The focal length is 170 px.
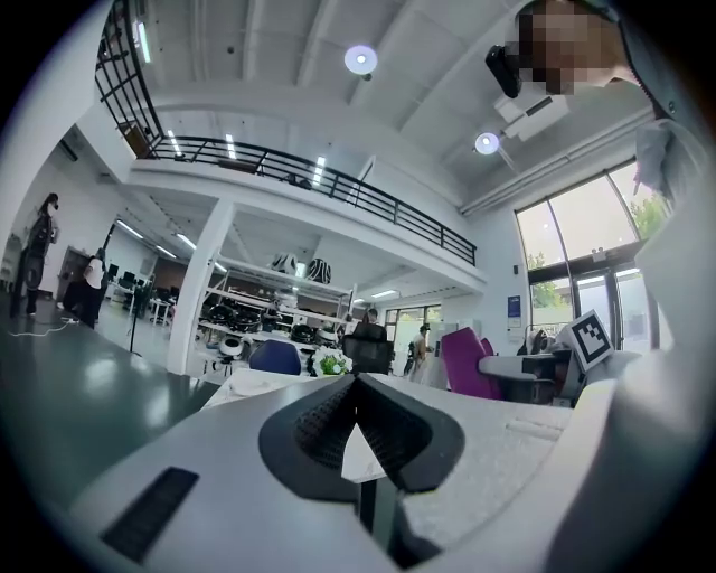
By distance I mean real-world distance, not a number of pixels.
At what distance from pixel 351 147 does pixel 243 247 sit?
3.72 m

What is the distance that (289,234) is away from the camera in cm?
308.8

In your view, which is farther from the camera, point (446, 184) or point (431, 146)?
point (446, 184)

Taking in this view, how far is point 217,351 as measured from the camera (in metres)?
1.79

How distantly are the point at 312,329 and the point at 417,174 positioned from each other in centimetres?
431.4

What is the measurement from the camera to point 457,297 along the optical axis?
4069mm

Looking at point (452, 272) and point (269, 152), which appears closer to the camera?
point (269, 152)

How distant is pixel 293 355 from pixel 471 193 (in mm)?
6015

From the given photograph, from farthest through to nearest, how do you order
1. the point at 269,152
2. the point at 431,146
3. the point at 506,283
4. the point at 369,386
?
the point at 431,146 → the point at 506,283 → the point at 269,152 → the point at 369,386

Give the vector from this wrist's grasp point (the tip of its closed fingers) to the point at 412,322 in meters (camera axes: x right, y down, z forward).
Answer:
(1.770, 1.051, 4.966)

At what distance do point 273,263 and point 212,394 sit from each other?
179.9 cm

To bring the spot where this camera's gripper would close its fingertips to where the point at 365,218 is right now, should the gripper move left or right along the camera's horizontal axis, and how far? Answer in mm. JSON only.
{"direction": "right", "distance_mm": 143}

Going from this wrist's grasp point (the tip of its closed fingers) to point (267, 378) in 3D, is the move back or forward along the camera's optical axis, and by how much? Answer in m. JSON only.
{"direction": "forward", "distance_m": 0.581}

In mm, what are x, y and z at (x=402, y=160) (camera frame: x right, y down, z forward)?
(1159, -3155, 3532)

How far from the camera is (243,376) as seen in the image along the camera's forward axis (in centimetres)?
62.7

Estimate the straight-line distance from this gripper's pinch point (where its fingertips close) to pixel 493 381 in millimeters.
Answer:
202

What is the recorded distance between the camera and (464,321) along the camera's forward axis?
3.44m

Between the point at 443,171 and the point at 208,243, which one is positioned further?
the point at 443,171

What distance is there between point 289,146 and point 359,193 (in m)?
2.85

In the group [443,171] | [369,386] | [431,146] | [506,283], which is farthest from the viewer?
[443,171]

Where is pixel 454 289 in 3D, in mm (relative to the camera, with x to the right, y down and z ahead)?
(2566, 42, 3998)

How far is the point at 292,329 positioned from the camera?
2.24 meters

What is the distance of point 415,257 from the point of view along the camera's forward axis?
2.80 meters

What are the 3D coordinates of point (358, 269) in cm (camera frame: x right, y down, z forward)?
(7.6, -44.5, 402.5)

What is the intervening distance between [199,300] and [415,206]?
13.920ft

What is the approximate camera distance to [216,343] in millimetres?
2016

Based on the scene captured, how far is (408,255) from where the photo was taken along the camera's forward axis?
2753 mm
